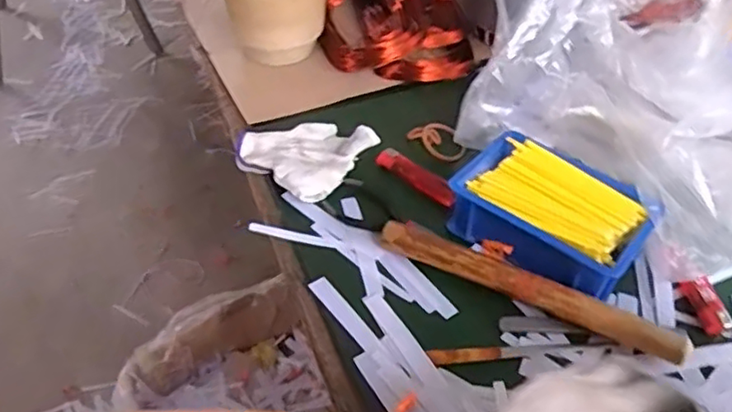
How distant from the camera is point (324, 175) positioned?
0.554 metres

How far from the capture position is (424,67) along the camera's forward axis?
71.6cm

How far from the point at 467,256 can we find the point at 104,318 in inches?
48.26

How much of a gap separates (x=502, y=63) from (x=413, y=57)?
170 millimetres

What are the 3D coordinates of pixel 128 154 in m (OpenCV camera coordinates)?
(-0.720, -0.156, 1.868)

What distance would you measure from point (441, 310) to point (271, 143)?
22.8cm

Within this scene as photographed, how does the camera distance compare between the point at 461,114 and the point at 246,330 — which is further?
the point at 246,330

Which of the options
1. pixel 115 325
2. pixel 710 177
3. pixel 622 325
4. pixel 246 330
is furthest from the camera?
pixel 115 325

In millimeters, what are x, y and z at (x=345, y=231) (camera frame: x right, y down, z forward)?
(-17, 22, 532)

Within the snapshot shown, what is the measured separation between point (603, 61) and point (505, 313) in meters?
0.293

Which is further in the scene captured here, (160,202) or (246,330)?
(160,202)

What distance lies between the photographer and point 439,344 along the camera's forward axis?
17.87 inches

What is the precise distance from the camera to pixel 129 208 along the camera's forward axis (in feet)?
5.618

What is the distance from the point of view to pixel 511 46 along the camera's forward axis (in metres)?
0.561

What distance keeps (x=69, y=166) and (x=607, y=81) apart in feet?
5.322

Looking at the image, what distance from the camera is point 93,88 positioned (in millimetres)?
2147

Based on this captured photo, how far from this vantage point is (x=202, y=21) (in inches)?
31.35

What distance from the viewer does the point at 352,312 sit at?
1.551ft

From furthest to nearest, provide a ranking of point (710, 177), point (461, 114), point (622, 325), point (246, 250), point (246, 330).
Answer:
point (246, 250)
point (246, 330)
point (461, 114)
point (710, 177)
point (622, 325)

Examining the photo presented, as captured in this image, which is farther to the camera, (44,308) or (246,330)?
(44,308)

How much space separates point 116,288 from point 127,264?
0.229ft

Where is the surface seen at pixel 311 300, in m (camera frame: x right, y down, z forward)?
(-0.043, 0.074, 0.484)

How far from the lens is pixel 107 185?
1.748 meters
